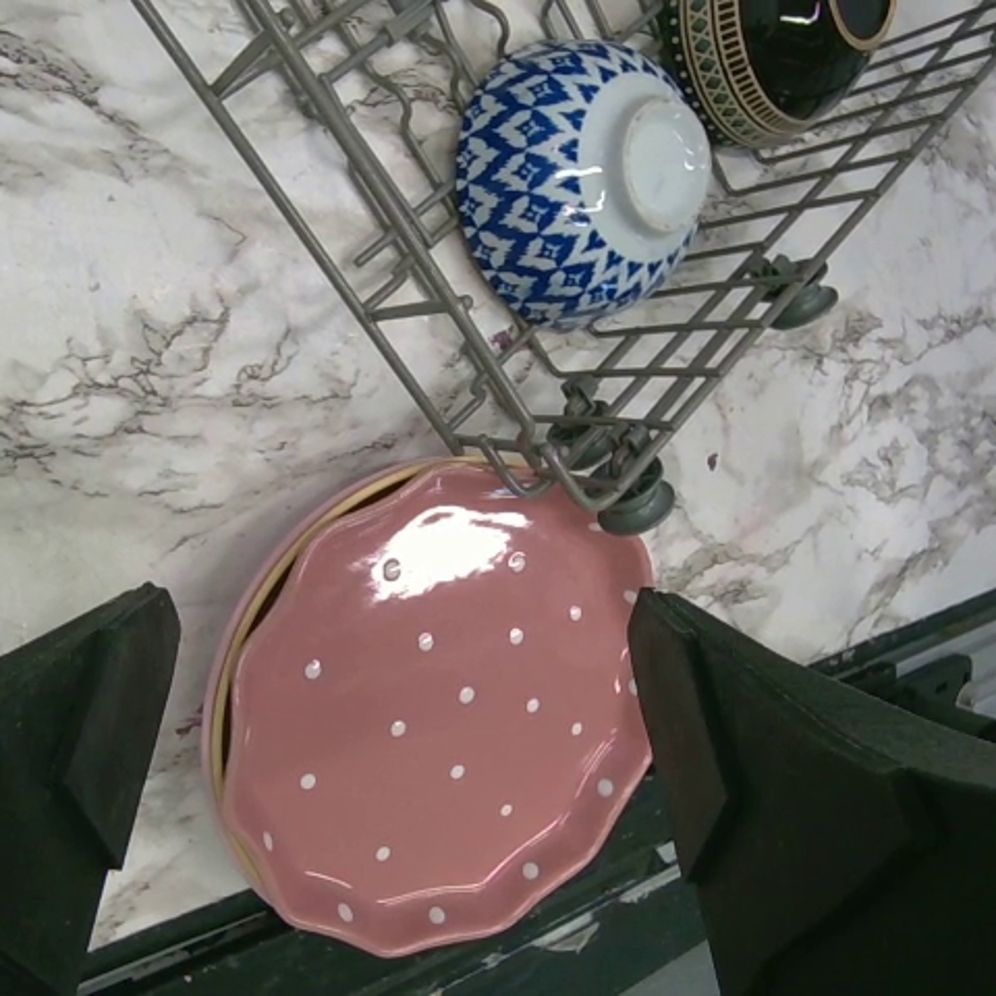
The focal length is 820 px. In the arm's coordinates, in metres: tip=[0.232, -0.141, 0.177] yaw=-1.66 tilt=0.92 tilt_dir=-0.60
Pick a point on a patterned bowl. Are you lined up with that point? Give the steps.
Patterned bowl: pixel (586, 167)
Going straight down, the gripper lands at: (169, 519)
Error right in the image ≈ 0.138 m
Error up in the image ≈ 0.126 m
Image right, in the arm's axes = (cos(yaw), sin(yaw)) = (cos(-1.66), sin(-1.66)) = (-0.089, -0.996)
Image up, in the arm's axes = (-sin(yaw), cos(yaw)) = (0.996, -0.089)
Move = error right × image right + error up × image up = 0.138 × (-0.089, -0.996) + 0.126 × (0.996, -0.089) = (0.113, -0.149) m
Goal = tip + move = (0.232, -0.141) + (0.113, -0.149) = (0.345, -0.290) m
Distance to move = √(0.113² + (-0.149)²) = 0.187 m
Lined up (within 0.02 m)? 0.187 ≥ 0.02, so no
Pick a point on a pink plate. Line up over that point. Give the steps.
Pink plate: pixel (438, 756)
Going straight down, the gripper lands at: (169, 519)
Error right in the image ≈ 0.095 m
Error up in the image ≈ -0.100 m
Image right, in the arm's axes = (cos(yaw), sin(yaw)) = (cos(-1.66), sin(-1.66)) = (-0.089, -0.996)
Image up, in the arm's axes = (-sin(yaw), cos(yaw)) = (0.996, -0.089)
Move = error right × image right + error up × image up = 0.095 × (-0.089, -0.996) + (-0.100) × (0.996, -0.089) = (-0.108, -0.086) m
Goal = tip + move = (0.232, -0.141) + (-0.108, -0.086) = (0.124, -0.227) m
Distance to move = √((-0.108)² + (-0.086)²) = 0.138 m
Lined up before the move (within 0.02 m)? 0.138 ≥ 0.02, so no
